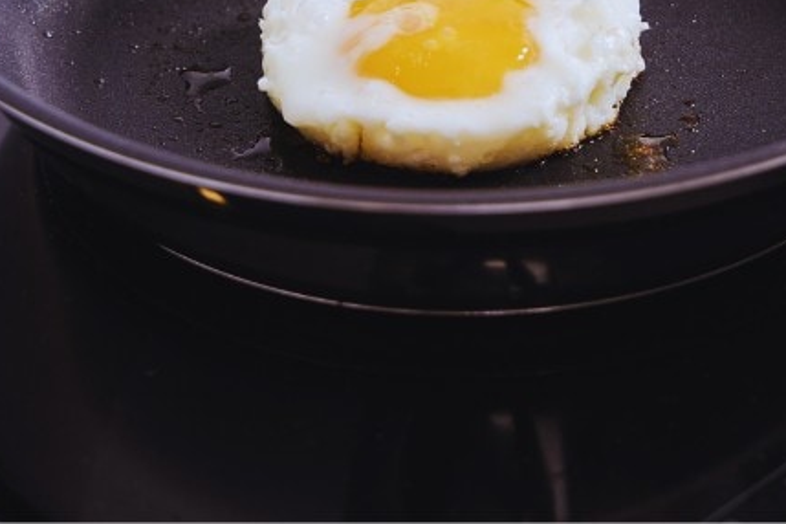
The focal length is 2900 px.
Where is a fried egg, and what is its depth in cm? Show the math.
Location: (451, 43)
Opposite edges: (264, 43), (638, 39)
Size in pixels = √((638 − 264)² + (43 − 39)²) = 374 px
True size ≈ 7.6 cm
Distance from the camera = focal length × true size / size in pixels = 2900 × 7.6 / 374 = 58.9 cm
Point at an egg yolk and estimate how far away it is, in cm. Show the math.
Location: (449, 35)
Opposite edges: (352, 15), (530, 33)
Size in pixels = √((530 − 352)² + (33 − 15)²) = 179 px
True size ≈ 3.6 cm
Distance from the camera = focal length × true size / size in pixels = 2900 × 3.6 / 179 = 58.3 cm
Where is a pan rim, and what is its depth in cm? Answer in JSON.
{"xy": [453, 195], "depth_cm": 47.8}
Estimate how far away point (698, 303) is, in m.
0.532
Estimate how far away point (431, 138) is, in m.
0.569
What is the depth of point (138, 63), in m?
0.608
